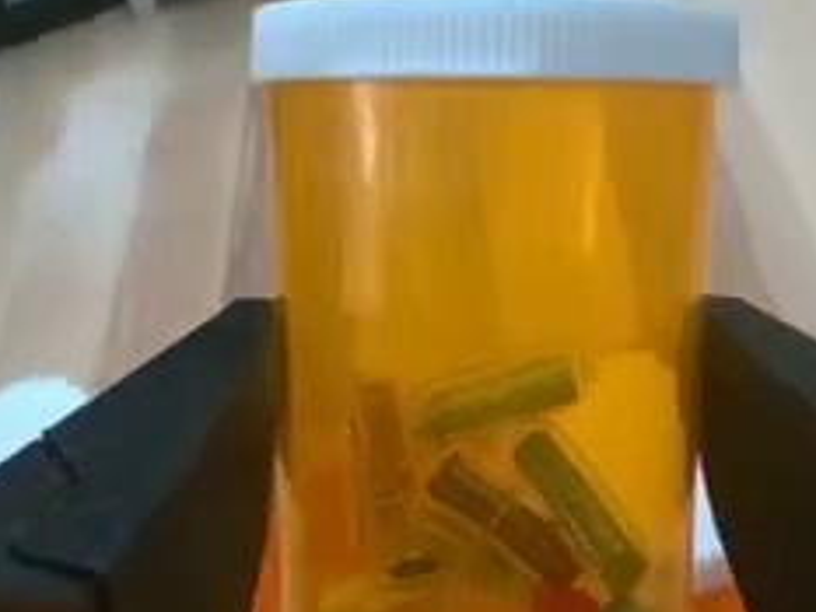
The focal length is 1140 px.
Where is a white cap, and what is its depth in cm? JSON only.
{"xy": [597, 36], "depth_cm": 8.7}
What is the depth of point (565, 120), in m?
0.09
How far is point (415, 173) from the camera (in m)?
0.09
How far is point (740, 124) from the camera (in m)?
0.34
